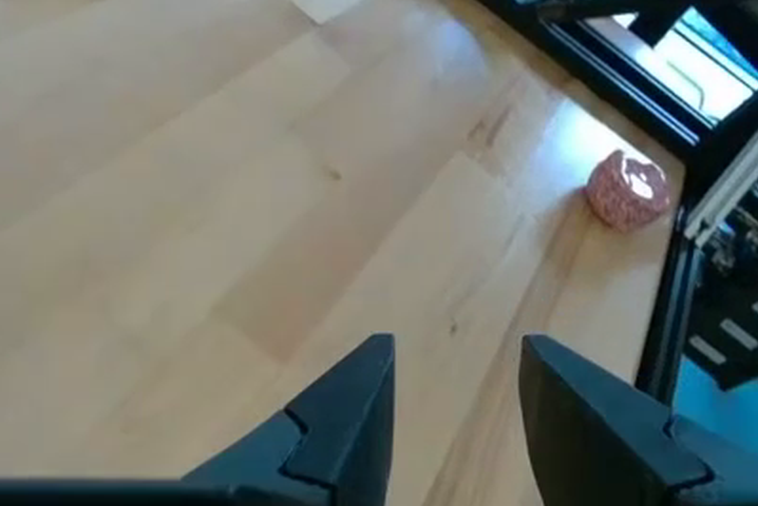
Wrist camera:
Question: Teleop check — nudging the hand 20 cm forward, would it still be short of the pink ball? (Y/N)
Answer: Y.

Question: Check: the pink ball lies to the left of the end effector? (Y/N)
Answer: N.

